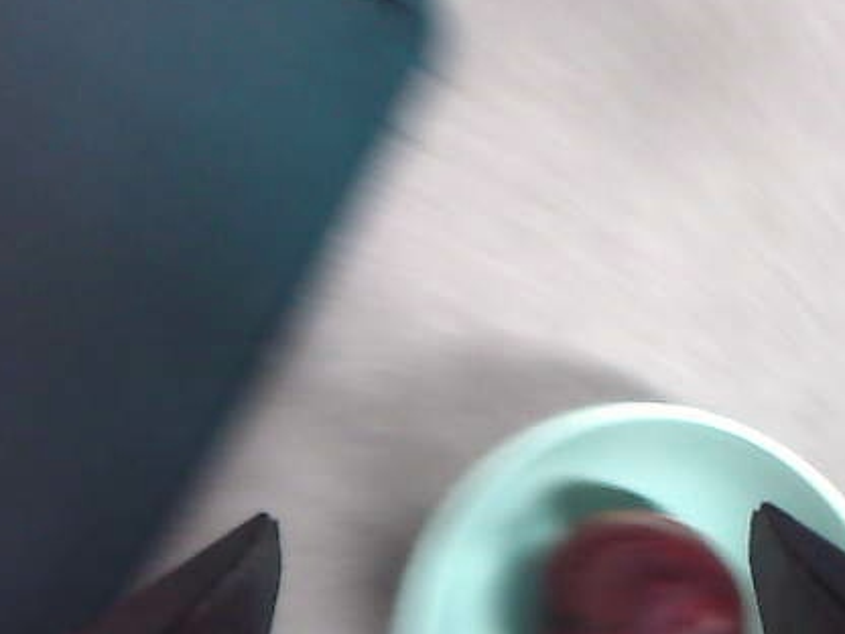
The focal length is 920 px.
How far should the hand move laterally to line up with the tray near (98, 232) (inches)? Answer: 5.2 to the left
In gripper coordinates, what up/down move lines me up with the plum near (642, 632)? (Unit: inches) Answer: 3.0 down
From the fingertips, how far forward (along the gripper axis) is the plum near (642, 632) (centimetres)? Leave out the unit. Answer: 7.3
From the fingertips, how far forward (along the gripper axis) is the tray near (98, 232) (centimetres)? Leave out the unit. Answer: 17.5
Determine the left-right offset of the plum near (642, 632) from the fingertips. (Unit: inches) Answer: 1.1 to the right
